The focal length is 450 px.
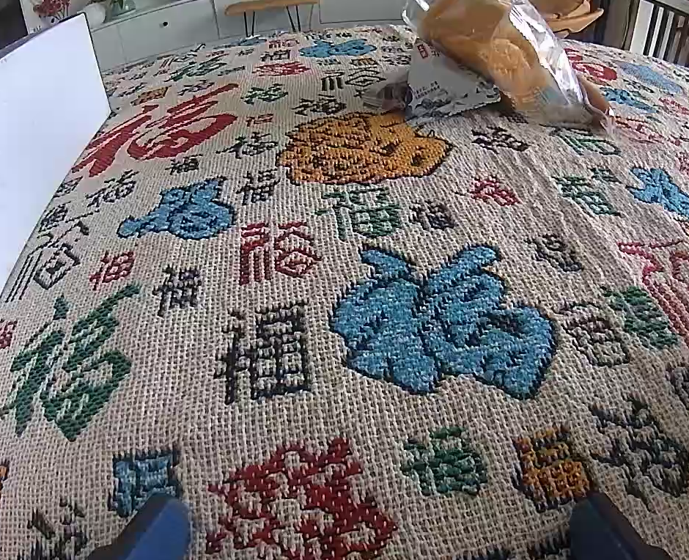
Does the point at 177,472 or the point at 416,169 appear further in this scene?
the point at 416,169

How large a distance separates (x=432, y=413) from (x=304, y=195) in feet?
0.400

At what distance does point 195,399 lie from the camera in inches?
5.09

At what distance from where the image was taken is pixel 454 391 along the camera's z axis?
0.126 meters

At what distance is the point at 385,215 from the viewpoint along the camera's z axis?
7.54 inches

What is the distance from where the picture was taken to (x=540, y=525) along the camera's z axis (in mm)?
94

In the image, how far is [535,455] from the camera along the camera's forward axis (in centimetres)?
10.9

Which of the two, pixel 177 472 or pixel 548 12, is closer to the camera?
pixel 177 472

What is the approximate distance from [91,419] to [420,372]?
10.7cm

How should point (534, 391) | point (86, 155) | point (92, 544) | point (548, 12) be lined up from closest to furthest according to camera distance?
point (92, 544), point (534, 391), point (86, 155), point (548, 12)

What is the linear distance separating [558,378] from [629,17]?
102.06 inches

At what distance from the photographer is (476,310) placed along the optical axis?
0.149m

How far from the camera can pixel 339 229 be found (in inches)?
7.30

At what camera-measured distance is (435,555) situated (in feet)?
0.303

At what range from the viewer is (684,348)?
13.0 cm

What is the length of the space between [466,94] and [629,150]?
0.361 feet

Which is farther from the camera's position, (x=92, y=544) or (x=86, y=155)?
(x=86, y=155)

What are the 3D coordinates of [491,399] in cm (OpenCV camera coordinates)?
(4.3, 3.4, 12.3)

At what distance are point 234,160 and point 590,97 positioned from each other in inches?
9.07

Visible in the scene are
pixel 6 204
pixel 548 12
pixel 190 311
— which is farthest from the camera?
pixel 548 12

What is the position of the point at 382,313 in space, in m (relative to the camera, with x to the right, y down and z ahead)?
(0.013, 0.011, 0.151)

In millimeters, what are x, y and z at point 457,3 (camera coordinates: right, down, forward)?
(64, -176, 237)

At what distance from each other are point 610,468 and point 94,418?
0.522ft
